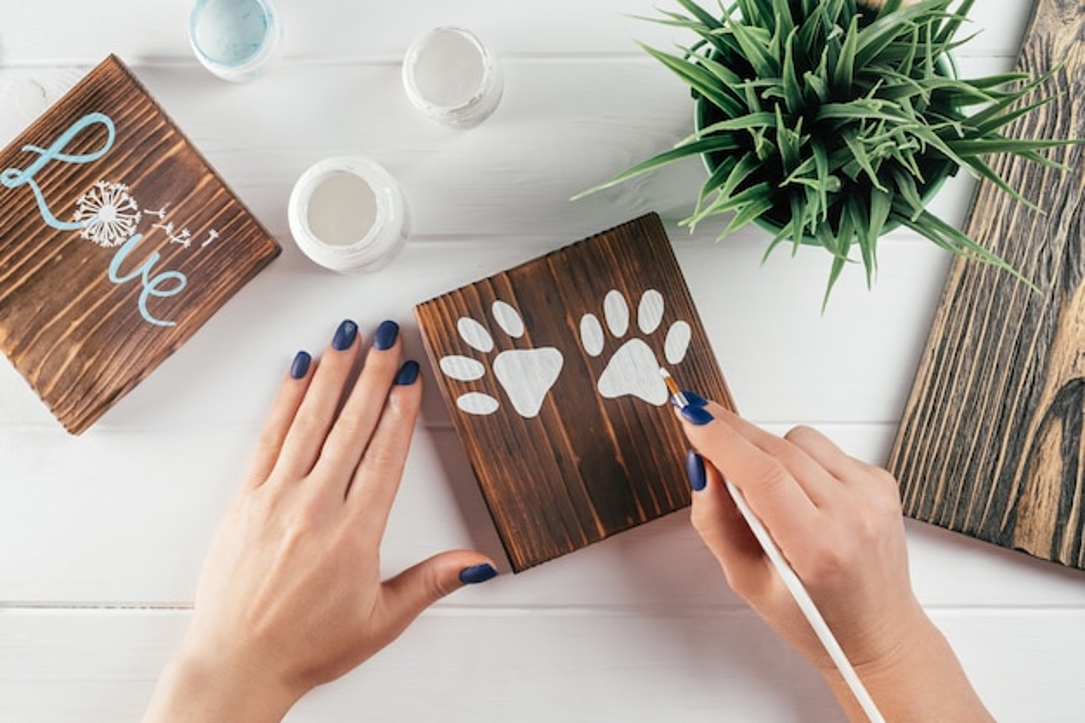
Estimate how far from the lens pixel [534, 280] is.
59.0 centimeters.

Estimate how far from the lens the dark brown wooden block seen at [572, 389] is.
58.9 centimeters.

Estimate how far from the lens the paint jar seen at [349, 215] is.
58.1 centimeters.

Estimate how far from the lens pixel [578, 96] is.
60.1 centimeters.

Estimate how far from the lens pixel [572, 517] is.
58.6 centimeters.

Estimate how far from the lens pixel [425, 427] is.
60.7 centimeters.

